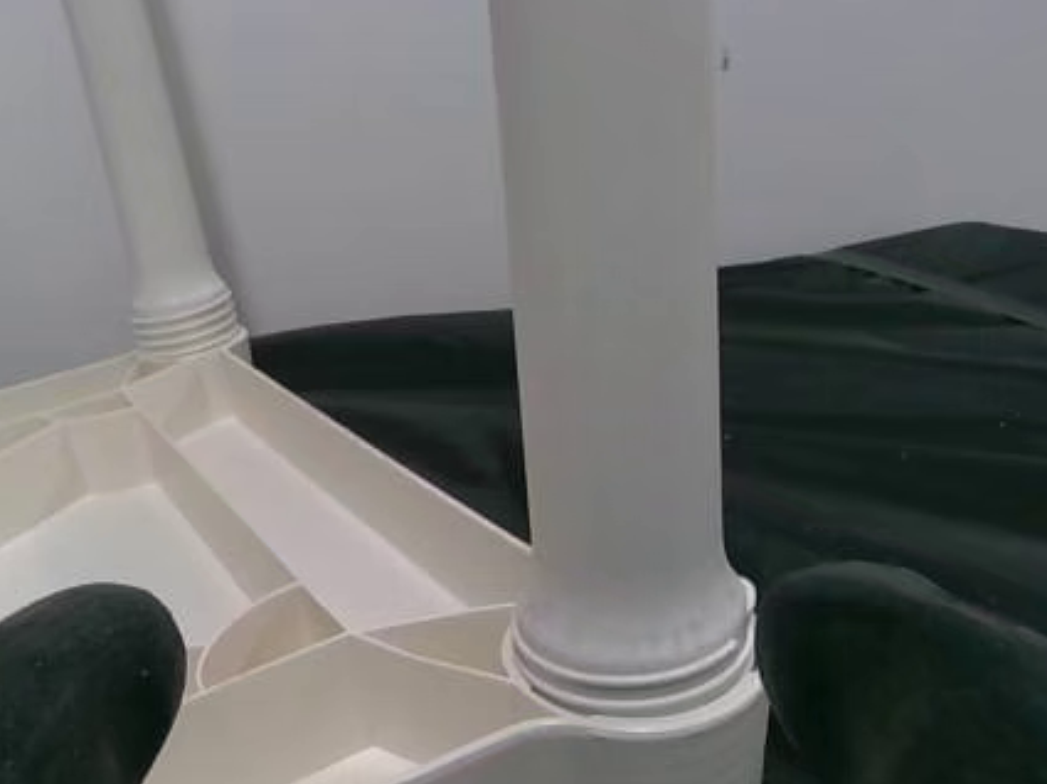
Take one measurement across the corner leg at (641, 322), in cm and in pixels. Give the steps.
True size: about 3.7 cm
Edges: (515, 328), (715, 320)
Size in the image = sqrt((715 - 515)^2 + (328 - 320)^2) = 200 px
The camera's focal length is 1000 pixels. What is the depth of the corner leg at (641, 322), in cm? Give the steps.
Depth = focal length * true size / size in the image = 1000 * 3.7 / 200 = 18.5 cm
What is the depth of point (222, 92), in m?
0.499
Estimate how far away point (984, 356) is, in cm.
47.6
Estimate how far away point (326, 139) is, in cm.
51.0
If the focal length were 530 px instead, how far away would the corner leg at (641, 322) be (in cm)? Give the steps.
Depth = focal length * true size / size in the image = 530 * 3.7 / 200 = 9.8 cm
